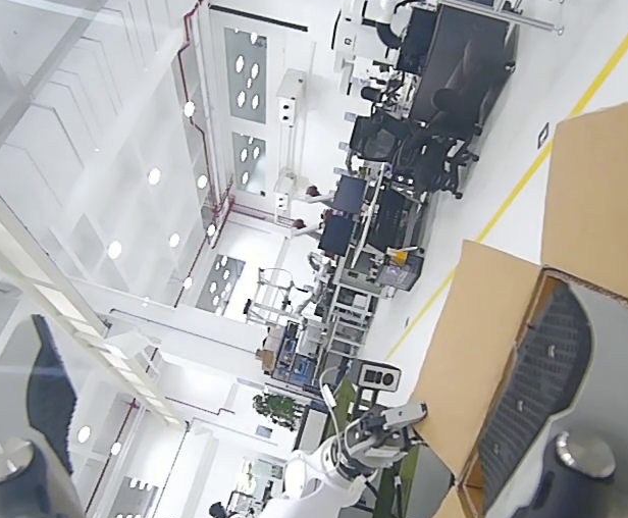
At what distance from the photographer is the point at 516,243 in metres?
2.784

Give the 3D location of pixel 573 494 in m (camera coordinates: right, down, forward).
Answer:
(0.037, 0.034, 0.066)

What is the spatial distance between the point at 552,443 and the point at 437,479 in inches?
89.47

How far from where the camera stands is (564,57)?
2.936 metres

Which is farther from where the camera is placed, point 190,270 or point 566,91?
point 190,270

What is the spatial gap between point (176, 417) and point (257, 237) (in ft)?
9.715

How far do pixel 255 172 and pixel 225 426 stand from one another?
3.623m

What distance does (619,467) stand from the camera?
0.070 metres

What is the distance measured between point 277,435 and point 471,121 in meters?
4.706

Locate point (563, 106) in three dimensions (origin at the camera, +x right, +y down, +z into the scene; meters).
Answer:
(1.375, -0.841, 2.715)

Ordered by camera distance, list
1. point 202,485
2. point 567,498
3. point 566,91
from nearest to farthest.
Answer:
point 567,498
point 566,91
point 202,485

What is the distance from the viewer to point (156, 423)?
23.405ft

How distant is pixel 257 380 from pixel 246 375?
0.179m

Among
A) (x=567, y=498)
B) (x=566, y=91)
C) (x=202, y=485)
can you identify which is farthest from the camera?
(x=202, y=485)

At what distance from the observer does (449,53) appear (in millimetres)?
4041

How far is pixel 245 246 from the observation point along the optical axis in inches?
267.33

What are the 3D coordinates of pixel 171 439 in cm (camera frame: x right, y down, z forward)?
(-212.4, 268.6, 696.4)

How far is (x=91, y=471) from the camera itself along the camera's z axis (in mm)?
6789

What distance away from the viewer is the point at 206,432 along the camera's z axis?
6922mm

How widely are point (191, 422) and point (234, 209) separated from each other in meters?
3.204

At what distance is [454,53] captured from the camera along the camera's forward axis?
4045 mm

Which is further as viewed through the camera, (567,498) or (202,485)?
(202,485)
